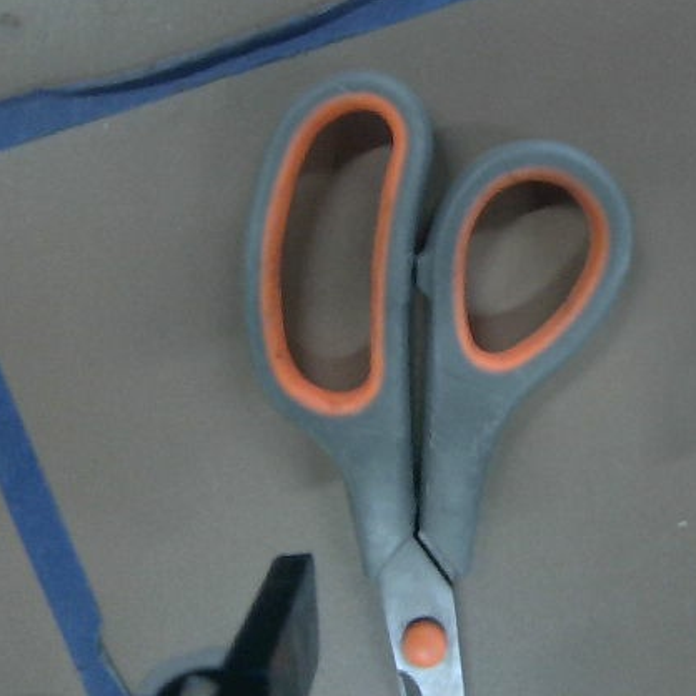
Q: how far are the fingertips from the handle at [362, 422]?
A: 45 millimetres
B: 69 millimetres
A
